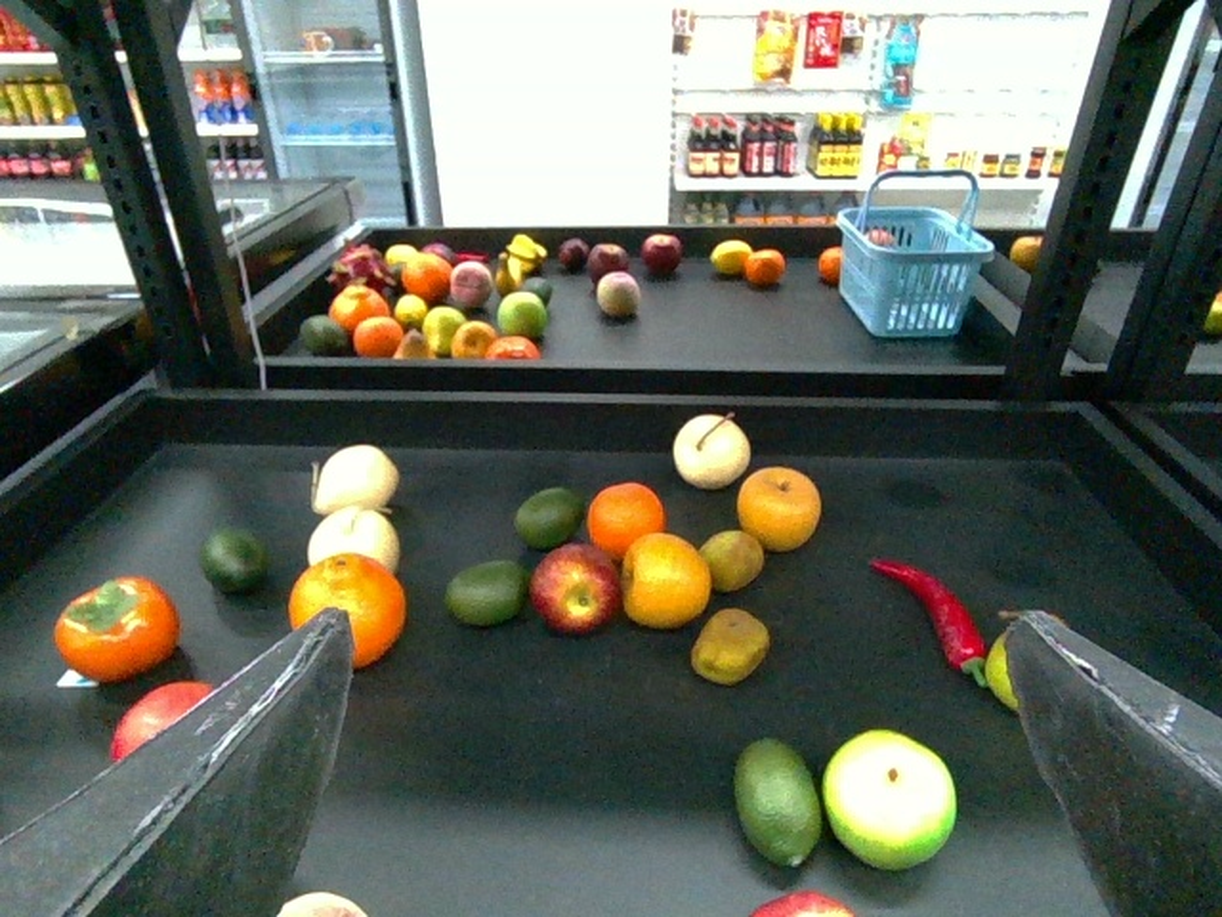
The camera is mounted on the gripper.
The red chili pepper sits 705 mm from the camera.
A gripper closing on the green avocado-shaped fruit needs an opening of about 56 mm.
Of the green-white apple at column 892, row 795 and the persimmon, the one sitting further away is the persimmon.
